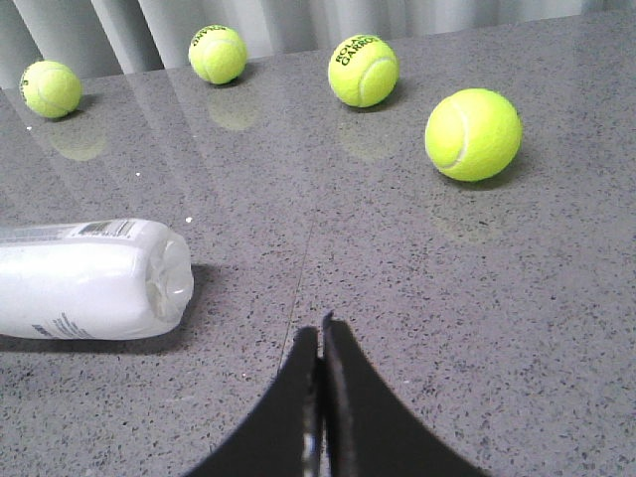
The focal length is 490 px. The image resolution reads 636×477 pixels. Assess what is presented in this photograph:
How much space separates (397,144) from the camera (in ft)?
1.42

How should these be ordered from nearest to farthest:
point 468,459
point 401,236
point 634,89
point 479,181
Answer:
1. point 468,459
2. point 401,236
3. point 479,181
4. point 634,89

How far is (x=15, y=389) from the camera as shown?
0.30 meters

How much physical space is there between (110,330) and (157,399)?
0.05 m

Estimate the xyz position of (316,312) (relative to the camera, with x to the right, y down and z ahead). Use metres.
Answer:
(0.001, 0.053, 0.304)

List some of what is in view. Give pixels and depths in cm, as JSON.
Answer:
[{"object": "loose ball", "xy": [471, 133], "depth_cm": 33.4}]

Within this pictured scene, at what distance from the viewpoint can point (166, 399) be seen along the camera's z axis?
10.90 inches

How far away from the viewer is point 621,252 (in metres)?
0.30

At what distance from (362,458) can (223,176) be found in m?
0.40

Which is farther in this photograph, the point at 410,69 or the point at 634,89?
the point at 410,69

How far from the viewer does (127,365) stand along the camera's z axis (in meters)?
0.30

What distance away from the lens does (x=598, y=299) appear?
10.81 inches

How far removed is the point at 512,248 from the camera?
0.31 meters

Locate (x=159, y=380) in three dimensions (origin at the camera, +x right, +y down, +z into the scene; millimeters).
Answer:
(-91, 90, 288)

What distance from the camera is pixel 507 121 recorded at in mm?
337

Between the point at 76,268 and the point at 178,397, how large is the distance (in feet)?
0.30

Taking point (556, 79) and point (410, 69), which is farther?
point (410, 69)
